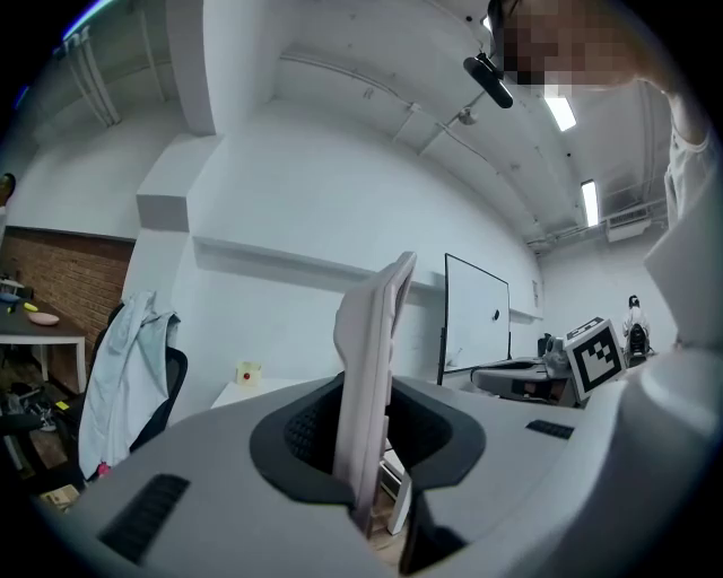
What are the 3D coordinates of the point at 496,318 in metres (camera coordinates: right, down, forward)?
(1.331, 0.301, 1.415)

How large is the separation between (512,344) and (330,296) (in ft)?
8.548

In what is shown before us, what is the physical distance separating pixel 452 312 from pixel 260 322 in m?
1.300

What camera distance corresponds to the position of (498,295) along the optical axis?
4.961 ft

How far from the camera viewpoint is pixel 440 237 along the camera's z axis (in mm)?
1493

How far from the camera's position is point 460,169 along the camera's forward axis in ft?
5.790

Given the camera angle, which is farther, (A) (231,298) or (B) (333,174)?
(B) (333,174)

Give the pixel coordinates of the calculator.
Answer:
(372, 374)

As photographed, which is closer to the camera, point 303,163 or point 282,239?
point 282,239

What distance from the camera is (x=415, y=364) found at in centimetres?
132.3

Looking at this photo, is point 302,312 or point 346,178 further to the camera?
point 346,178

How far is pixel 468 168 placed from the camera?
171.1cm

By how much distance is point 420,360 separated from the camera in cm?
135.0

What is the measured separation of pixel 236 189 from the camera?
0.846 meters

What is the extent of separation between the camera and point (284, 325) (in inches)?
39.38

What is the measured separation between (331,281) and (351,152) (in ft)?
3.772

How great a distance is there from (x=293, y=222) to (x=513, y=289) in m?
2.906

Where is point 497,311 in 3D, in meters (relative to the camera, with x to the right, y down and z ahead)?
(1.359, 0.225, 1.435)
